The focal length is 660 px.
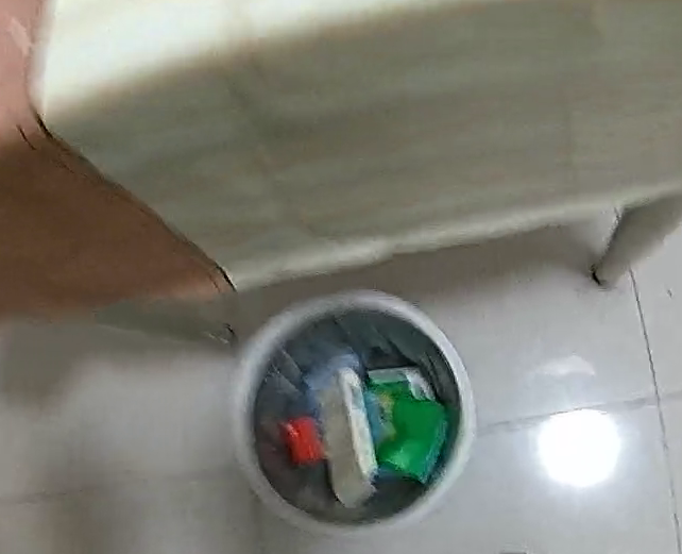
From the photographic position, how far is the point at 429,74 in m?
0.273

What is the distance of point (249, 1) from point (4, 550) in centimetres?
106.6

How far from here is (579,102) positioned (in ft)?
0.990

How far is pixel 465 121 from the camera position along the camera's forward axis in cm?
31.3

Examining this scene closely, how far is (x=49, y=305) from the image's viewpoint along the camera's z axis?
0.456 metres

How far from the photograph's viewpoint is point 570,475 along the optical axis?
821 mm

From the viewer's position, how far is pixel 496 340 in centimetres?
88.7

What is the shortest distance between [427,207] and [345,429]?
36.2cm

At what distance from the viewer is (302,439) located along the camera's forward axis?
0.749m

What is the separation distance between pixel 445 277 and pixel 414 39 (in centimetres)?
68.9

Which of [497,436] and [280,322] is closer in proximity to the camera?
[280,322]

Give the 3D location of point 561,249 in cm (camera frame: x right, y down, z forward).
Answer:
(31.3, -4.6, 90.2)

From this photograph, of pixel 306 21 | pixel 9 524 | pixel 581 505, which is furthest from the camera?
pixel 9 524

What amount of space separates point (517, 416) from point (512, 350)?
0.092m

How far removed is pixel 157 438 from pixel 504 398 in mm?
518

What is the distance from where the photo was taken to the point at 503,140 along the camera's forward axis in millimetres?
333

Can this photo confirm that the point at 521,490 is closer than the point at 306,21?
No

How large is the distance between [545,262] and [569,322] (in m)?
0.093

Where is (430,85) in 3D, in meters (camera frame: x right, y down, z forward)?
(0.038, -0.086, 0.281)

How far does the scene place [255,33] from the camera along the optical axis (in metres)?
0.239

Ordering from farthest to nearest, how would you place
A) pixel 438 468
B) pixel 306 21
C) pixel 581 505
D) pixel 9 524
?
pixel 9 524, pixel 581 505, pixel 438 468, pixel 306 21

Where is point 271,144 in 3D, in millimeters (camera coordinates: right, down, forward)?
(-33, -65, 311)
